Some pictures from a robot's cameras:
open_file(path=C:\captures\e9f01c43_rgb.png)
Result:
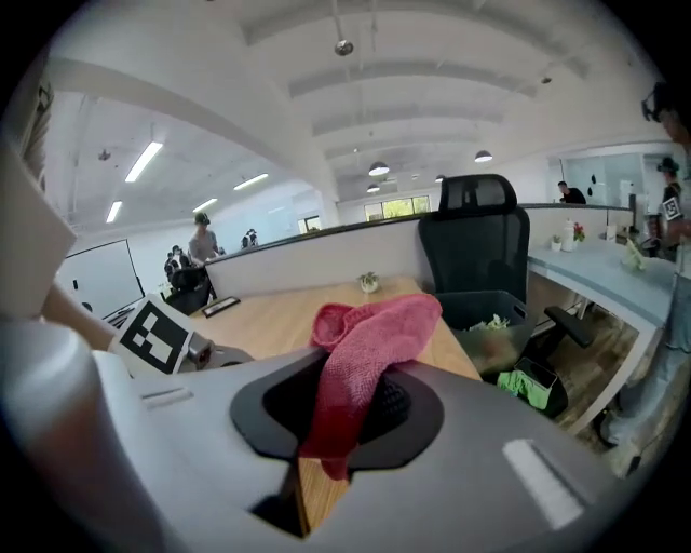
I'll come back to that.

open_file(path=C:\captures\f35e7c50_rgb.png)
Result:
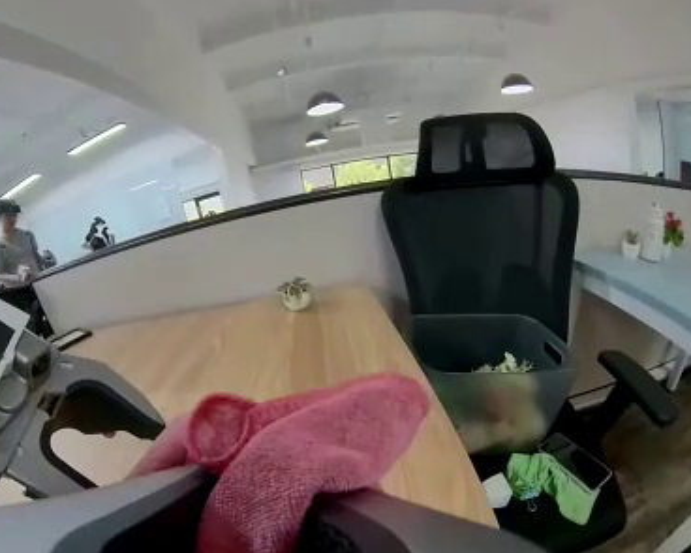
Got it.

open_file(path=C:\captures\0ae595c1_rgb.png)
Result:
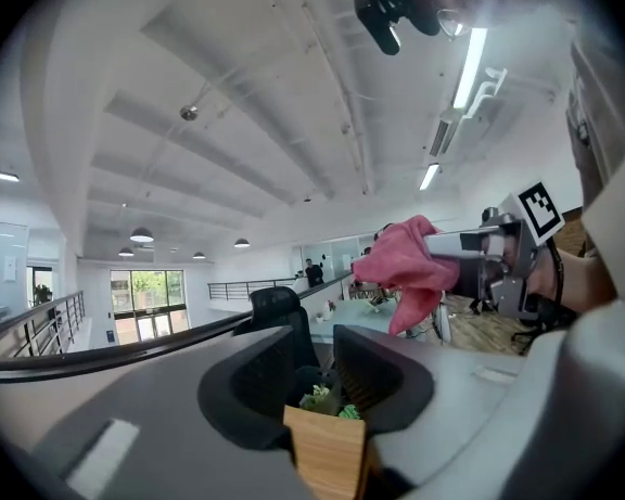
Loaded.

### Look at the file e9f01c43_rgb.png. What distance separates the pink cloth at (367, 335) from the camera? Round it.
about 9 cm

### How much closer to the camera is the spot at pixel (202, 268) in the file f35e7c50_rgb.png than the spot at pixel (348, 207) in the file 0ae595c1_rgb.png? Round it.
462 cm

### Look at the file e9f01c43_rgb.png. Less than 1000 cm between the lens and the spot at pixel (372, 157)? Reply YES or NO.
YES

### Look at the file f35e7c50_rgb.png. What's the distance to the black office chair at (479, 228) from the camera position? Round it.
about 76 cm

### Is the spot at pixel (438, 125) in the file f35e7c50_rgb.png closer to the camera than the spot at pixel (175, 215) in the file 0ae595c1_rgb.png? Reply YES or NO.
YES

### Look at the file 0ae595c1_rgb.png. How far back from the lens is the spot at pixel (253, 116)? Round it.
about 205 cm

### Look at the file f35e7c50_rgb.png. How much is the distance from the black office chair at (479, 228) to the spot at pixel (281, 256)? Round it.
about 53 cm

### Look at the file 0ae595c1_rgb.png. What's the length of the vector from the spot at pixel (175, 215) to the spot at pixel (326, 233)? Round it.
about 500 cm

